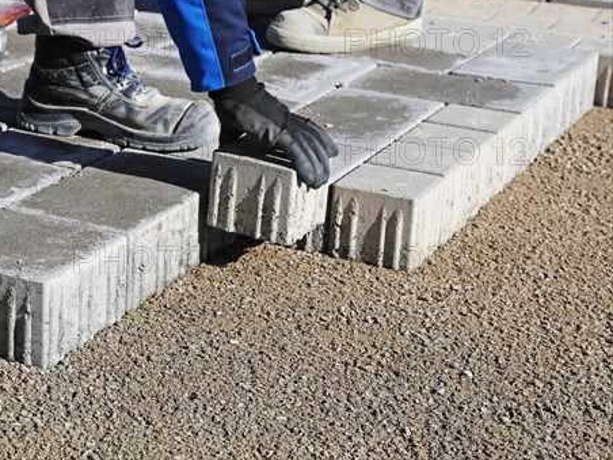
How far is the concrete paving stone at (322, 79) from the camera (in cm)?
441.4
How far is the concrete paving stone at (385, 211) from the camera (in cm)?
342.7
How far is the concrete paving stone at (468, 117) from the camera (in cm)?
399.0
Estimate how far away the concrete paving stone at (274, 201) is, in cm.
327.5
